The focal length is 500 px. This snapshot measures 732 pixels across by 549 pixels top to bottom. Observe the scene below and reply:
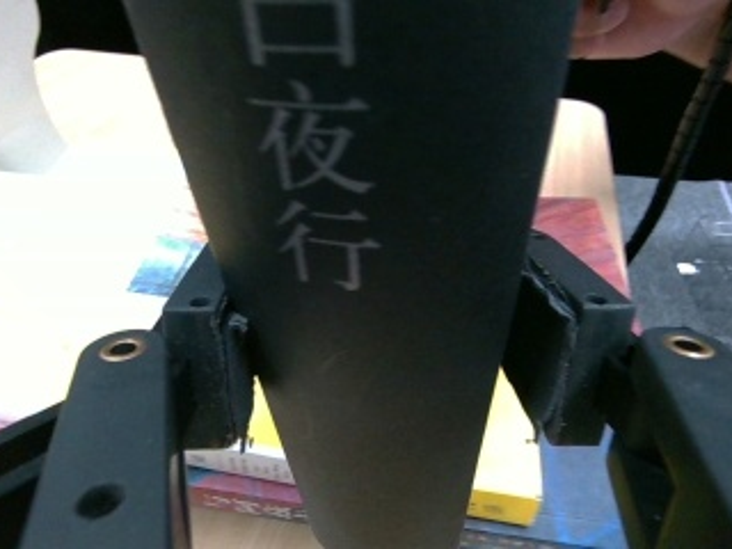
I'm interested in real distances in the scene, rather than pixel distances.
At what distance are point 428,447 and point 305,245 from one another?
4.5 centimetres

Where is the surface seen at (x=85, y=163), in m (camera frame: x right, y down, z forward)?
(-0.221, -0.087, 0.380)

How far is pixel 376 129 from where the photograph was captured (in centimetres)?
4.6

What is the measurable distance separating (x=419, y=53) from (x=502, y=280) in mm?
33

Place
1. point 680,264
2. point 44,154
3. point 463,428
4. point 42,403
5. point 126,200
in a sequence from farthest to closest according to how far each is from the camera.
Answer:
point 680,264, point 44,154, point 126,200, point 42,403, point 463,428

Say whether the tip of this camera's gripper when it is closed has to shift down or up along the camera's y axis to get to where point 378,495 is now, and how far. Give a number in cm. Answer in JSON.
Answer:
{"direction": "down", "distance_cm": 3.9}

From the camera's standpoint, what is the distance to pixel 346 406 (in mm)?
76

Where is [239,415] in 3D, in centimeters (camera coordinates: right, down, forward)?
(-2.1, 2.3, 8.0)

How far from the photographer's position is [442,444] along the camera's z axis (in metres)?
0.085

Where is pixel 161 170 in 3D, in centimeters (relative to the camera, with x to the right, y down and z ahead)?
(-15.7, -8.0, 37.3)

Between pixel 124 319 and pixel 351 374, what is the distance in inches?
5.55

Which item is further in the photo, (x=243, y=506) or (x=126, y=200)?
(x=126, y=200)

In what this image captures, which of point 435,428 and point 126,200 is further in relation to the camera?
point 126,200

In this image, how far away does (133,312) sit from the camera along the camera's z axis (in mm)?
183

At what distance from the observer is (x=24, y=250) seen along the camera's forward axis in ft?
0.652

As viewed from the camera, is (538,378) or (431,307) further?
(538,378)

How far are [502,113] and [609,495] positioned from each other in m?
0.149

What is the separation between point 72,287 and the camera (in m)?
0.189

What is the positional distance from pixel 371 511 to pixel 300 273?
0.060 metres

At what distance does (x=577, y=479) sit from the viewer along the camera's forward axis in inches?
6.22

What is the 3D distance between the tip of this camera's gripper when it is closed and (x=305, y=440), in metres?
0.040

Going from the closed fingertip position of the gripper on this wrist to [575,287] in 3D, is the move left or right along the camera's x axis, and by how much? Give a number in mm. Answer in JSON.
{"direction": "right", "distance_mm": 29}

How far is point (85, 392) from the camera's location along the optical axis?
2.40 inches

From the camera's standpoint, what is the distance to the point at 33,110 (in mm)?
320

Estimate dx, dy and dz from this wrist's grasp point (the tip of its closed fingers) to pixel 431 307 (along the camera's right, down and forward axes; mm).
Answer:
(3, 2, -49)

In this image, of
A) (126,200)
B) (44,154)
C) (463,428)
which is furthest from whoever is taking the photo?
(44,154)

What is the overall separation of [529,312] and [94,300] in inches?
6.49
